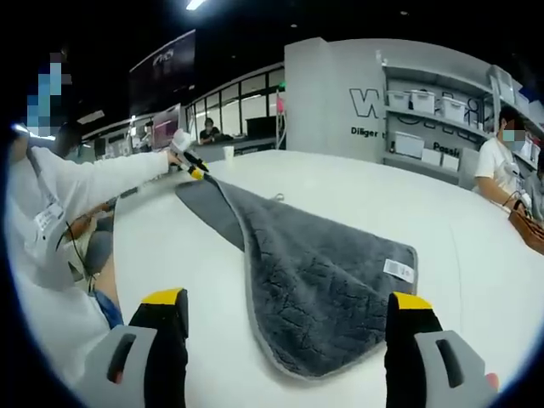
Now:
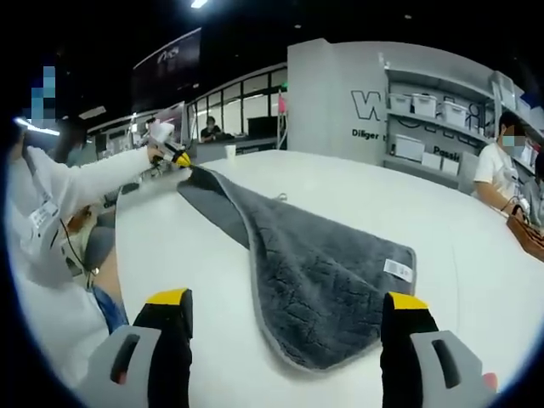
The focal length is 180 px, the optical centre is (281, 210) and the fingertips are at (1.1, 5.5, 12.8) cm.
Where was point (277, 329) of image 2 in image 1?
[270, 334]
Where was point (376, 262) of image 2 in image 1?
[376, 262]
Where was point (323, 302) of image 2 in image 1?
[319, 305]
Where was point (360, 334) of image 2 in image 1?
[358, 339]
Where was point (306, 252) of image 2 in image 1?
[302, 253]
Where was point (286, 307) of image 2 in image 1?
[280, 311]
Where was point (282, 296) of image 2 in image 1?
[276, 300]
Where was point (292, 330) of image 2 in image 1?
[286, 335]
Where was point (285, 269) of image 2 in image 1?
[279, 271]
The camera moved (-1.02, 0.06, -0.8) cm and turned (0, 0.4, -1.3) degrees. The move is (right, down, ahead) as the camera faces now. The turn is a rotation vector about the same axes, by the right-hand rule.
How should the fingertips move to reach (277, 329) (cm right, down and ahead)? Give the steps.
Match in image 1: (270, 334)
Lens distortion: too large to triangulate
Estimated depth ≈ 16.1 cm
Right of the camera ≈ -0.4 cm
Down from the camera ≈ 12.6 cm
From the fingertips = (right, down, depth) - fingertips = (-0.4, 12.6, 16.1) - (1.1, 5.5, 12.8) = (-1.5, 7.1, 3.3) cm
Between the fingers? no
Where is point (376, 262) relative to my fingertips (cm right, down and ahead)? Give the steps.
Match in image 1: (376, 262)
Lens distortion: too large to triangulate
Estimated depth ≈ 24.9 cm
Right of the camera ≈ 15.1 cm
Down from the camera ≈ 8.2 cm
From the fingertips = (right, down, depth) - fingertips = (15.1, 8.2, 24.9) - (1.1, 5.5, 12.8) = (14.0, 2.7, 12.1) cm
Between the fingers? no
